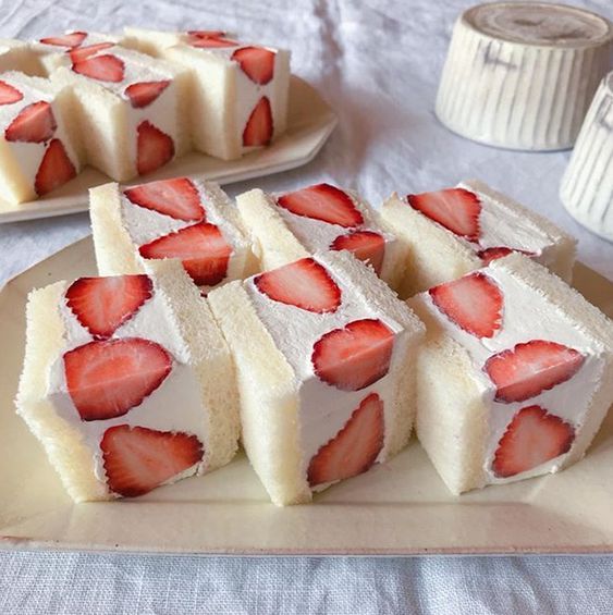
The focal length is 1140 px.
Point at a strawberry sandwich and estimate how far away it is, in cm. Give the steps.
Pixel: (319, 371)
Endpoints: (315, 256), (326, 487)
Apparent size = √((326 - 315)² + (487 - 256)²) = 231 px
Physical size ≈ 6.5 cm
Depth = focal length · physical size / apparent size = 1140 · 6.5 / 231 = 32.1 cm
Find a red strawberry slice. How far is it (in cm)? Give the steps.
Pixel: (114, 376)
Endpoints: (69, 391), (169, 356)
Apparent size = √((169 - 69)² + (391 - 356)²) = 106 px
Physical size ≈ 2.8 cm
Depth = focal length · physical size / apparent size = 1140 · 2.8 / 106 = 30.1 cm
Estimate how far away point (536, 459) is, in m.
0.328
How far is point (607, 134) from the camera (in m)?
0.425
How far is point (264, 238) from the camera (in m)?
0.364
